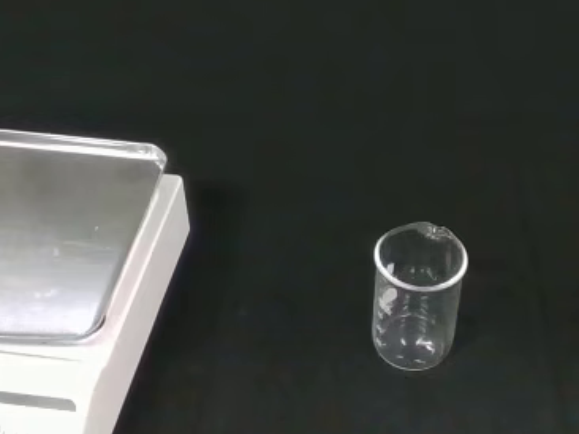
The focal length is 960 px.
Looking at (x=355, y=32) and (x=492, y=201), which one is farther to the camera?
(x=355, y=32)

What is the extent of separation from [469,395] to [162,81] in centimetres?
37.5

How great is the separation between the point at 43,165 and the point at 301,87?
23.9 centimetres

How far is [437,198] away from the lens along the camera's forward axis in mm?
689

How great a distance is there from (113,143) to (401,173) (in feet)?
0.687

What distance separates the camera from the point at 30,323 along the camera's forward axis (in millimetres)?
536

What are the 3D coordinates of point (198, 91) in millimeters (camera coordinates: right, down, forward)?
(-73, -101, 782)

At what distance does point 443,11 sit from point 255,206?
300 millimetres

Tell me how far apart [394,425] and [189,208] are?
0.734 ft

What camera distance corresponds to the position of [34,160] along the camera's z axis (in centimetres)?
63.0

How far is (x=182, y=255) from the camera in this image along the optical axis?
25.73 inches

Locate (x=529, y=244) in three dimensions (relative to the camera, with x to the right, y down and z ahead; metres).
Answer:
(0.164, 0.019, 0.654)

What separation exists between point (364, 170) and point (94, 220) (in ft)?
0.699

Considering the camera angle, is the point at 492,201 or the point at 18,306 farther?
the point at 492,201

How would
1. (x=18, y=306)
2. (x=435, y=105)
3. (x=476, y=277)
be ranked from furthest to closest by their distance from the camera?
1. (x=435, y=105)
2. (x=476, y=277)
3. (x=18, y=306)

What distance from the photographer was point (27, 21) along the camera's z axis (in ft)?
2.807

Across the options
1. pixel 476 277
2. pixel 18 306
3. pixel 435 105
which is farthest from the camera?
pixel 435 105

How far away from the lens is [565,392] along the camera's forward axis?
1.864 ft

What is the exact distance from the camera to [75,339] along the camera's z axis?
20.88 inches

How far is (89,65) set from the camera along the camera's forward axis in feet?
2.649

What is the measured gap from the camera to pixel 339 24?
2.786 ft

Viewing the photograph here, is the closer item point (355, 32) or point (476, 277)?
point (476, 277)

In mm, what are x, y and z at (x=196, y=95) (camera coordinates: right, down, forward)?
(-74, -97, 778)
